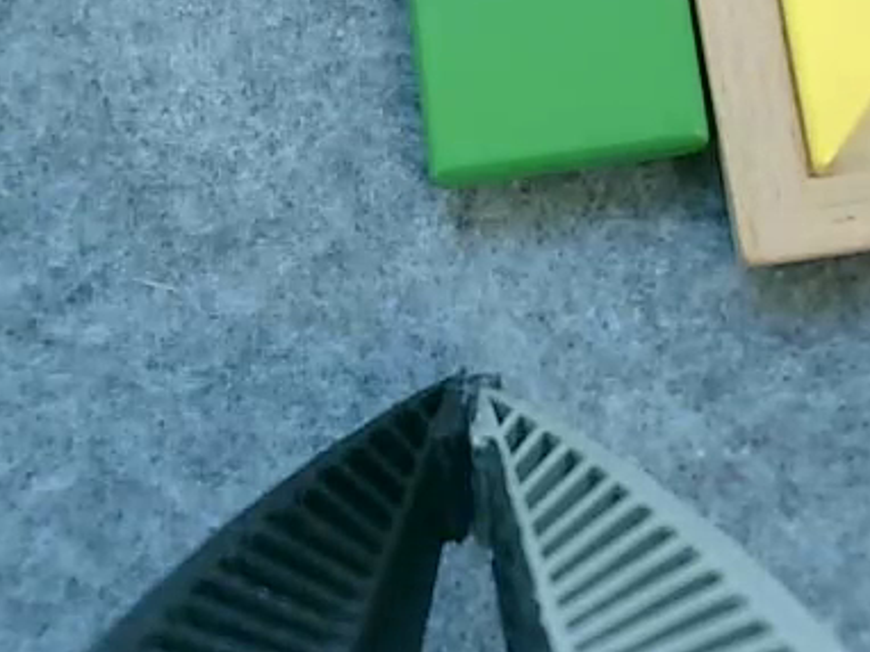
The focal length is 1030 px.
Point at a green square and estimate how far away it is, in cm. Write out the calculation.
Pixel: (556, 33)
Endpoints: (413, 51), (690, 10)
Apparent span = √((690 − 413)² + (51 − 10)²) = 280 px
Real span ≈ 3.4 cm
Distance from the camera = focal length × real span / apparent span = 1030 × 3.4 / 280 = 12.5 cm
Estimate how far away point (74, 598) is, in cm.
13.5
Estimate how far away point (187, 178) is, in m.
0.138
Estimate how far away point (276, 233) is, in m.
0.136
